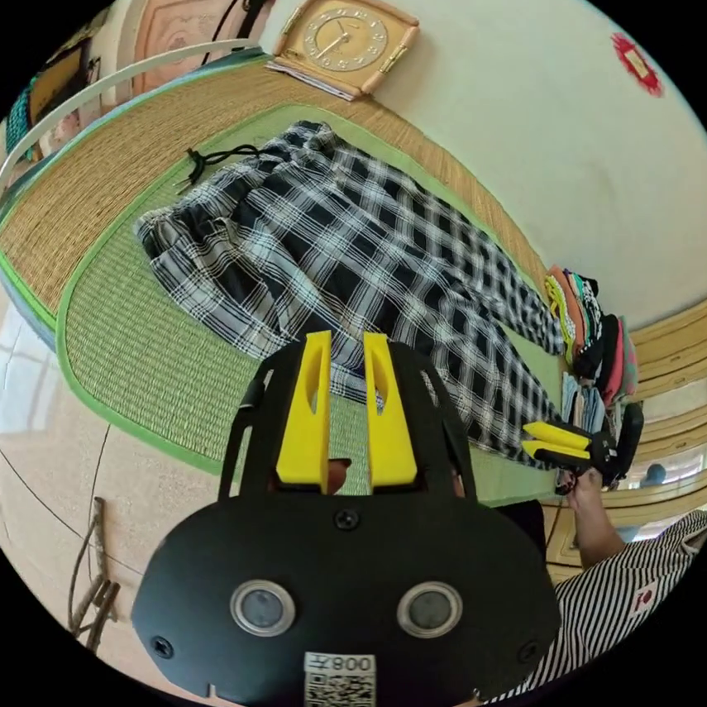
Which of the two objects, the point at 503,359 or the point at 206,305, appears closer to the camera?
the point at 206,305

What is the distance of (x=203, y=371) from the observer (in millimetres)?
184

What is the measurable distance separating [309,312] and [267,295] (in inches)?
1.85

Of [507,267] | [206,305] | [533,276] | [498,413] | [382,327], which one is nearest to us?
[206,305]

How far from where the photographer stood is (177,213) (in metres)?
0.168

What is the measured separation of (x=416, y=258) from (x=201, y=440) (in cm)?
36.8

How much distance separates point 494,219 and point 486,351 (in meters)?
0.558

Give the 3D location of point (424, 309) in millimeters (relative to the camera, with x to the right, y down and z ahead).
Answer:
(104, -63, 326)

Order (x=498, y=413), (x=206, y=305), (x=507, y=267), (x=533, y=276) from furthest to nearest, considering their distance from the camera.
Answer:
1. (x=533, y=276)
2. (x=507, y=267)
3. (x=498, y=413)
4. (x=206, y=305)

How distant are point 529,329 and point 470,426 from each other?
0.426m

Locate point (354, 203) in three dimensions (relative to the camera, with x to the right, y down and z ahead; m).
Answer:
(0.003, -0.236, 0.323)

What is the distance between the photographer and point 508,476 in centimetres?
36.2

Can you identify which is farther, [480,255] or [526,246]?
[526,246]

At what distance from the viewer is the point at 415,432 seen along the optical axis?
0.074 metres

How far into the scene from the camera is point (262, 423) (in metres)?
0.075

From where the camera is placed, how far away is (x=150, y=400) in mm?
155

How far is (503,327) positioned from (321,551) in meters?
0.551

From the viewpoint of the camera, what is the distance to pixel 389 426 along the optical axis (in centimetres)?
7.7

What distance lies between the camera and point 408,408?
3.21 inches

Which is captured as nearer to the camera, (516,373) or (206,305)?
(206,305)

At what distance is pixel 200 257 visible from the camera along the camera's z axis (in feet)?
0.590

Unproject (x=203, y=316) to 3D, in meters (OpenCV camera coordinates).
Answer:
(-0.140, -0.034, 0.189)

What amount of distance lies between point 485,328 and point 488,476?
0.893 ft
